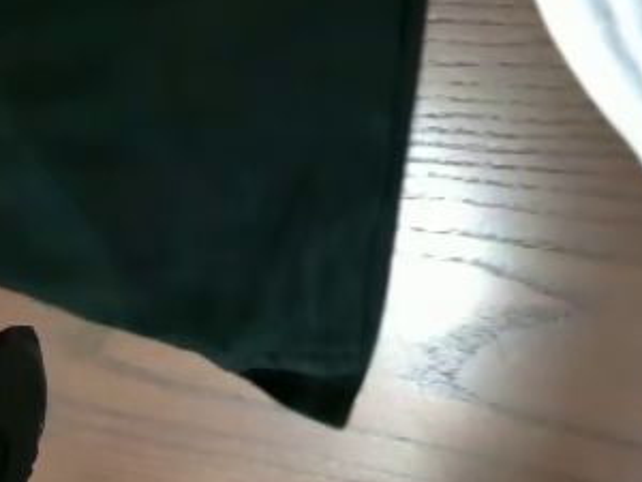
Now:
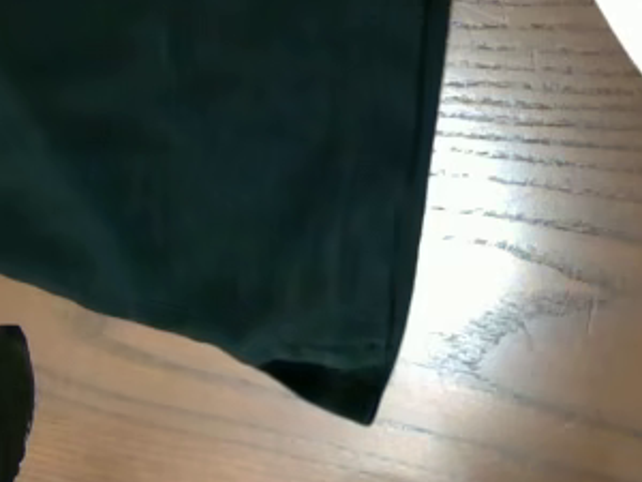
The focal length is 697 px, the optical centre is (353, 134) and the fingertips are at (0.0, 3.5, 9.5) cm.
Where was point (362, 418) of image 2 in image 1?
[341, 425]
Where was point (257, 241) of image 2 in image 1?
[241, 256]
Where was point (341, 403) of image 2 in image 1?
[317, 409]
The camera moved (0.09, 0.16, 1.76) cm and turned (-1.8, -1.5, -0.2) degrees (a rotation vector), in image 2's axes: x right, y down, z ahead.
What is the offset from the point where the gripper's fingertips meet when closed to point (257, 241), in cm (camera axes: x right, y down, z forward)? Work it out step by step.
Match in image 1: (241, 256)
Lens distortion: small, but the parallax is too slight for a reliable depth
Depth by eye ≈ 21.9 cm
Right of the camera = (x − centre x) × depth / focal length = (257 − 353) × 21.9 / 697 = -3.0 cm
Down from the camera = (y − centre y) × depth / focal length = (241 − 134) × 21.9 / 697 = 3.4 cm
Offset = (right, down, depth) − fingertips = (-3.0, 3.4, 21.9) − (0.0, 3.5, 9.5) = (-3.0, -0.1, 12.4) cm
Between the fingers? no
